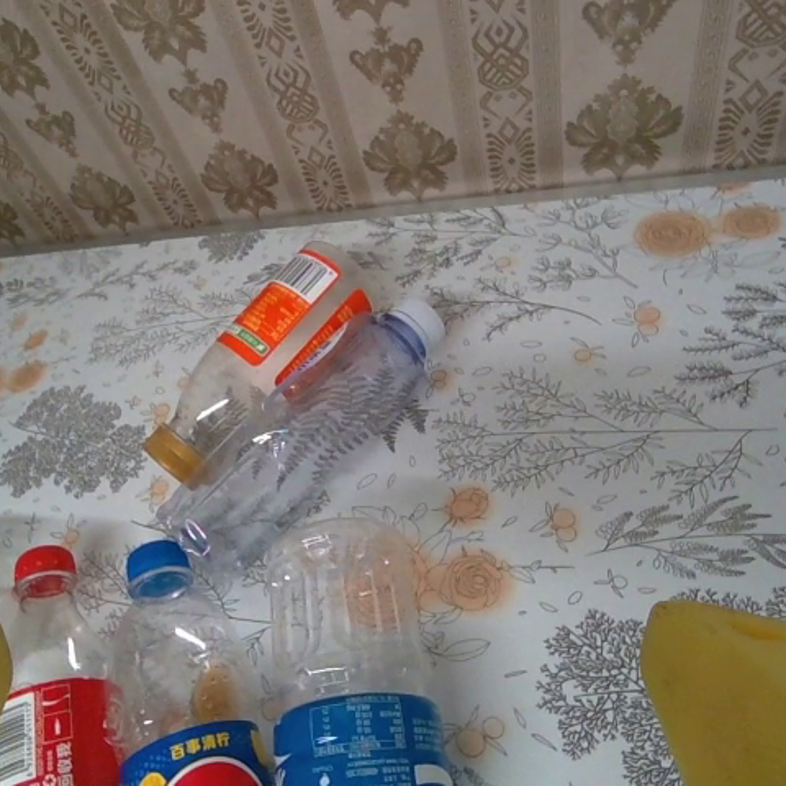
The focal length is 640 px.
Want the blue-labelled bottle @ x=184, y=700 closer to the image centre? Push it from which side, right or left?
Answer:
left
Someone named the side of the blue-labelled bottle @ x=184, y=700 that the red bottle @ x=48, y=740 is on and got it right. Which side did they name, right or left?
Answer:
left
